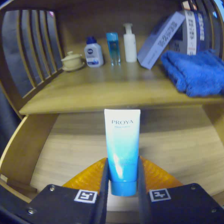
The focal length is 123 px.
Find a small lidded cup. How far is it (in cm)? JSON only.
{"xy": [72, 61], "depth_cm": 37.5}
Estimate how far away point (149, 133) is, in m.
0.309
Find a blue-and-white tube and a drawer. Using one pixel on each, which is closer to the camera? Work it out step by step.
Blue-and-white tube: at (122, 141), depth ~ 12.2 cm
Drawer: at (23, 149), depth ~ 20.6 cm
Comparison: 12.2 < 20.6
Answer: blue-and-white tube
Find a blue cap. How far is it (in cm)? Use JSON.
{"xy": [91, 40], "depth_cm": 33.4}
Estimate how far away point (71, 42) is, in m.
0.395
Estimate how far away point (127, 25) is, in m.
0.337
